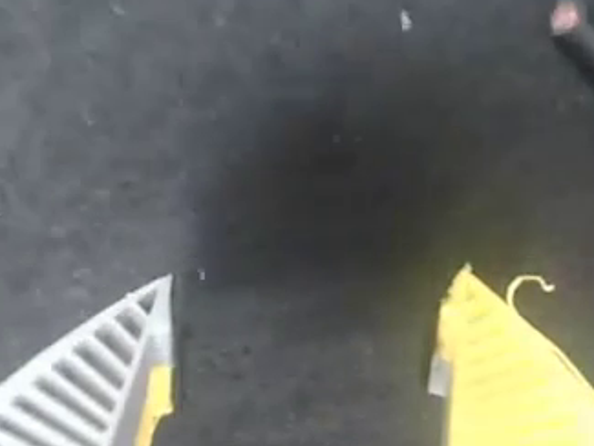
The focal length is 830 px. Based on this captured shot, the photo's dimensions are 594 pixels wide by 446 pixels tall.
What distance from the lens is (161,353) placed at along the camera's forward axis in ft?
0.373

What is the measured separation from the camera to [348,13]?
11.0 centimetres

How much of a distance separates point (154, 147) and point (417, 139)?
0.125 ft

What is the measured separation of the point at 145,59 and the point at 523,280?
0.069 metres

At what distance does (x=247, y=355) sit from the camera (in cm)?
14.1

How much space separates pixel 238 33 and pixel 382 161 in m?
0.029

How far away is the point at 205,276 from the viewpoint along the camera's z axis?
0.132 m

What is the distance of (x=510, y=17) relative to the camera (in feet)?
0.366

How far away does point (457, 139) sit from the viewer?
121 millimetres

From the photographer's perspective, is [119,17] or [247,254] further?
[247,254]

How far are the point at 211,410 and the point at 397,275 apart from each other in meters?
0.042

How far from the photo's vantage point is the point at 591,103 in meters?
0.119

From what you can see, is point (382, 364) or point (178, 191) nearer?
point (178, 191)

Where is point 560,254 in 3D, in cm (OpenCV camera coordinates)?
(4.1, 0.5, 13.3)

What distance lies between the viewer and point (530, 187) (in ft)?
0.412

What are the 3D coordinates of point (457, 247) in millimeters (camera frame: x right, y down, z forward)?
(25, 4, 131)

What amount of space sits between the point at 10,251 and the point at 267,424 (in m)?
0.055

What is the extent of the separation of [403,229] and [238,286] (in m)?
0.028

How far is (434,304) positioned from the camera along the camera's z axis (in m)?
0.137

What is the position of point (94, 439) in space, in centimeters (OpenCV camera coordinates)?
(-2.3, 2.4, 9.4)

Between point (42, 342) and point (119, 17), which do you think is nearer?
point (119, 17)
